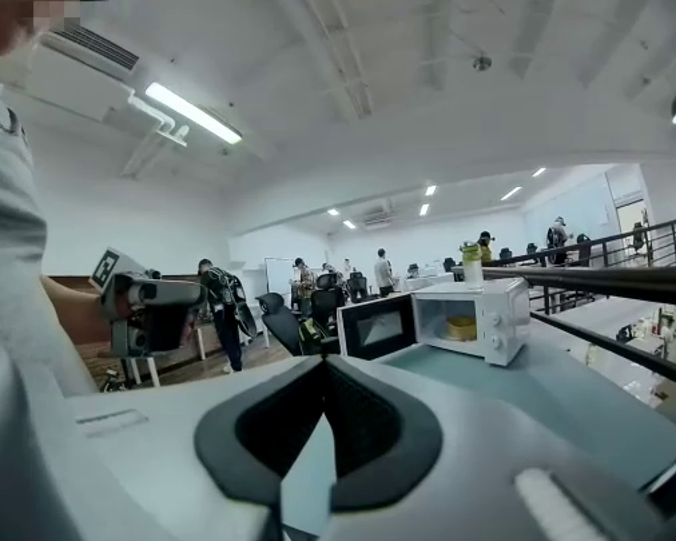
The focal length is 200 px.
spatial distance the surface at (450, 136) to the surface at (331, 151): 1.74 metres
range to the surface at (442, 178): 2.39 metres
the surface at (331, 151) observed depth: 2.80 metres
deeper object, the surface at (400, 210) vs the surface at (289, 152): The surface at (400, 210)
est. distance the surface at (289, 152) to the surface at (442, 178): 2.43 metres
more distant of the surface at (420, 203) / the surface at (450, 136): The surface at (420, 203)
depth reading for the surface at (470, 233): 4.87 metres
